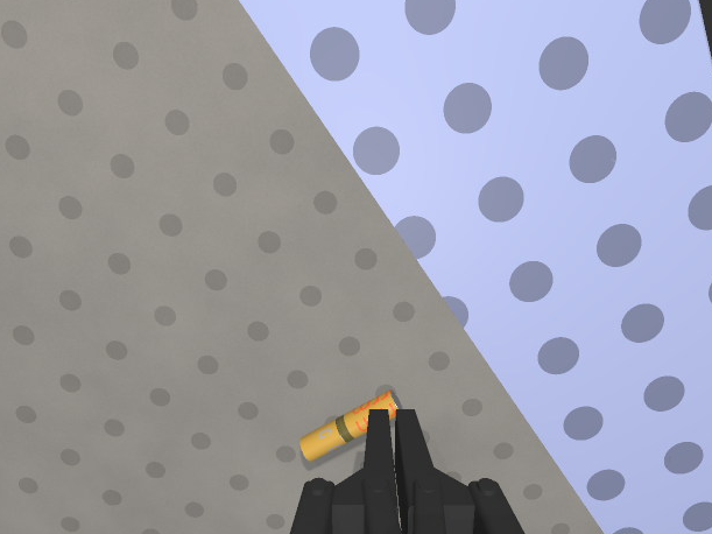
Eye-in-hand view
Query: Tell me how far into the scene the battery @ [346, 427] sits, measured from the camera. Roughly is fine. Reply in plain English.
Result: From the look of it, the battery @ [346, 427] is 7 inches from the camera.
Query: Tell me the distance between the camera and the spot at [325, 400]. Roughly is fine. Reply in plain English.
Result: Measured from the camera, the spot at [325, 400] is 7 inches away.
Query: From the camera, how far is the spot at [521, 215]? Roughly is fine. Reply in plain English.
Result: In camera coordinates, the spot at [521, 215] has a depth of 6 inches.
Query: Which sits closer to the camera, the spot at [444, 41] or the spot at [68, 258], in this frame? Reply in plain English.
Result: The nearer to the camera, of the spot at [444, 41] and the spot at [68, 258], is the spot at [444, 41].
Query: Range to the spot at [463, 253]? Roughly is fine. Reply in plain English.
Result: From the lens, the spot at [463, 253] is about 7 inches away.
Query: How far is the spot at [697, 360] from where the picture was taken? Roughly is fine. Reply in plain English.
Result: The distance between the lens and the spot at [697, 360] is 7 inches.
